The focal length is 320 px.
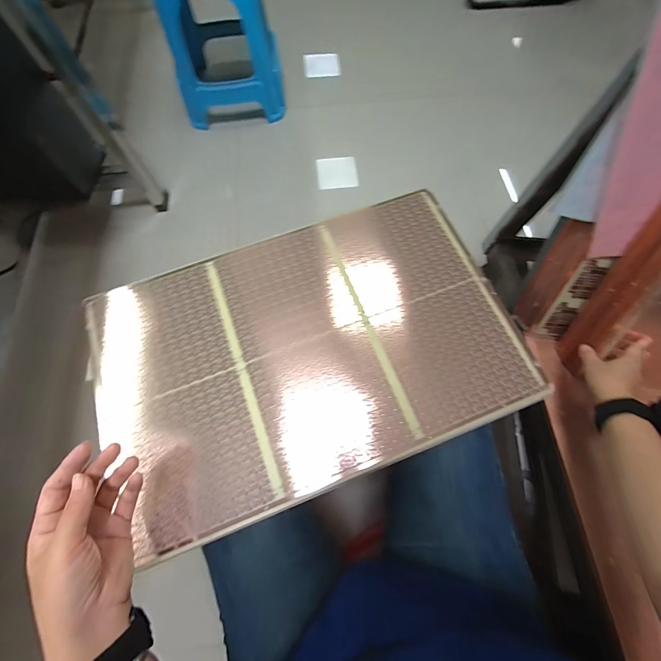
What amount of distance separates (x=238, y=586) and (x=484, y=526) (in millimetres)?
299

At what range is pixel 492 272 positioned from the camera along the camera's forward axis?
2.454ft

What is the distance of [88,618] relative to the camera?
0.24 m

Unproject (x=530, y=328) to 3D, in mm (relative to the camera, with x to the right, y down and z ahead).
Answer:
(380, -3, 605)

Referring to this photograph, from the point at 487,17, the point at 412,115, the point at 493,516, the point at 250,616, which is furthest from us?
the point at 412,115

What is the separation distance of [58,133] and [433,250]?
3.231ft

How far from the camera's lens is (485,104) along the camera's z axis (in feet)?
3.40

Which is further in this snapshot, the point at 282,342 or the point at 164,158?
the point at 164,158

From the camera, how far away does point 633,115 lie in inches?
13.97

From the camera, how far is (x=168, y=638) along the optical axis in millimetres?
769

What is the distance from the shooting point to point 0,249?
3.646ft

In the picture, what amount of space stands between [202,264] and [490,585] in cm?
54.0

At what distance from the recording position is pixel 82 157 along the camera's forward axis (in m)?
0.87

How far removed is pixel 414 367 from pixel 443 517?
0.19 metres

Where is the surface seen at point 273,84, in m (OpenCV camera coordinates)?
(-0.201, -0.861, 1.116)

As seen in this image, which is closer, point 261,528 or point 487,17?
point 261,528

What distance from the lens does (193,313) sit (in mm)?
430

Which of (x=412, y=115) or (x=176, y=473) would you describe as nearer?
(x=176, y=473)

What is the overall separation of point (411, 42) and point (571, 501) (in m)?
1.36

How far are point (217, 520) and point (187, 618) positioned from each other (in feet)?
2.36

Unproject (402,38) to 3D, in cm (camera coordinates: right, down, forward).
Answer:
(24.1, -97.7, 106.9)

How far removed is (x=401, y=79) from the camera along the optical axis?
1131 mm

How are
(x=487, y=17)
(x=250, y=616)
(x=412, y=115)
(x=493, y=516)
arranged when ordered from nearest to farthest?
(x=250, y=616), (x=493, y=516), (x=487, y=17), (x=412, y=115)
